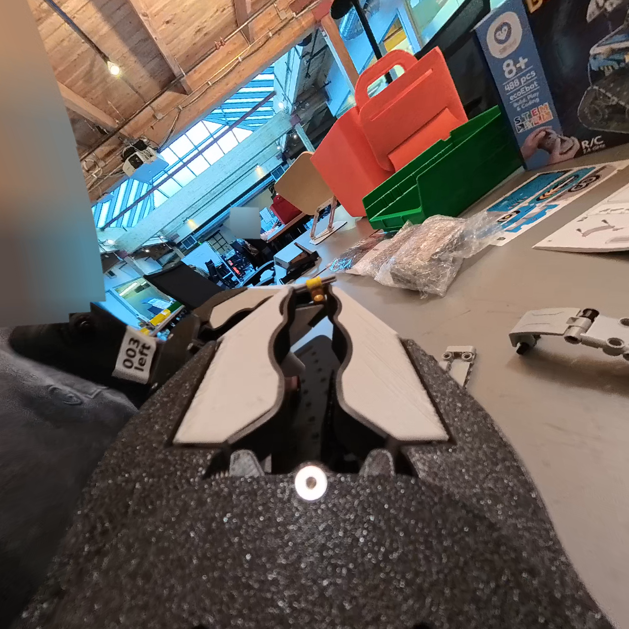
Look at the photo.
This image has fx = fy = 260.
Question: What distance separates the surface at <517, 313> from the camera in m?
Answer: Roughly 0.229 meters.

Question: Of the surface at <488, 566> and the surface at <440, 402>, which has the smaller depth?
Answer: The surface at <488, 566>.

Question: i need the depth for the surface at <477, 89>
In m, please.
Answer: Roughly 0.951 meters.

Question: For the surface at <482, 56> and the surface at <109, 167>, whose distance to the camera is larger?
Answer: The surface at <109, 167>.

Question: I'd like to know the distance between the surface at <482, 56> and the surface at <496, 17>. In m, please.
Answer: Roughly 0.043 meters.

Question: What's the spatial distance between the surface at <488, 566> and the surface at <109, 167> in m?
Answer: Roughly 5.679 meters.

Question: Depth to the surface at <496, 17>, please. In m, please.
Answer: Roughly 0.341 meters.

